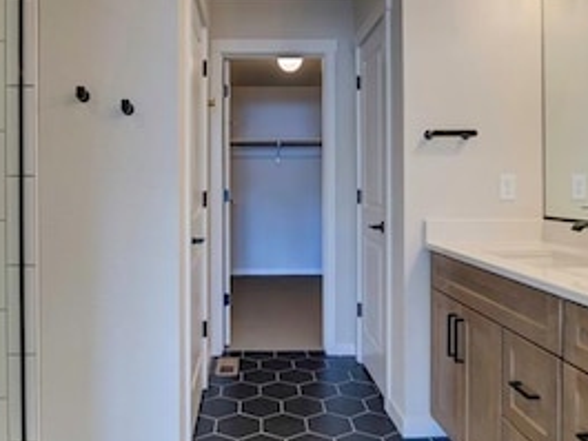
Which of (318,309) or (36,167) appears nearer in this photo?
(36,167)

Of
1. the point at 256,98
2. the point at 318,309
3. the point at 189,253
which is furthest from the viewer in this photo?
the point at 256,98

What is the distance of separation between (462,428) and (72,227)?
1.69 metres

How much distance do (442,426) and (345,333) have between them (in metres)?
1.24

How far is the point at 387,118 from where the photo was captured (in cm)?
257

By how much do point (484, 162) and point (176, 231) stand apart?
1.44 metres

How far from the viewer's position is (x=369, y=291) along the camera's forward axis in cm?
310

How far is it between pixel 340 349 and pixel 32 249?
2173 mm

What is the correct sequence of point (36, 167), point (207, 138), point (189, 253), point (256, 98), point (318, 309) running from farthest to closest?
point (256, 98) → point (318, 309) → point (207, 138) → point (189, 253) → point (36, 167)

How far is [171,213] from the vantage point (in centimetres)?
191

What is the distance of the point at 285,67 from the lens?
4.54 m

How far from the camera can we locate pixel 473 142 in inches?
93.0

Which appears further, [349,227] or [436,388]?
[349,227]

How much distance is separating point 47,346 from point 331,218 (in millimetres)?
1918

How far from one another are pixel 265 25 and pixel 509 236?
200 centimetres

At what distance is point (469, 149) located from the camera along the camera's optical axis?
2365mm

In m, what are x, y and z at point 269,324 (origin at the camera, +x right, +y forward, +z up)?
(-0.21, 4.16, -0.81)

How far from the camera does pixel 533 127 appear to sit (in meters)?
2.38

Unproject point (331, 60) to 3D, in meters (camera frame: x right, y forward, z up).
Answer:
(0.24, 3.30, 1.08)

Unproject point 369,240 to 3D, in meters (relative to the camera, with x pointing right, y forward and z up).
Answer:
(0.44, 3.07, -0.10)

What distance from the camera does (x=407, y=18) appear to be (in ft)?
7.51

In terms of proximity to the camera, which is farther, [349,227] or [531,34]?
[349,227]

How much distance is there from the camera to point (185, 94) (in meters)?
1.97
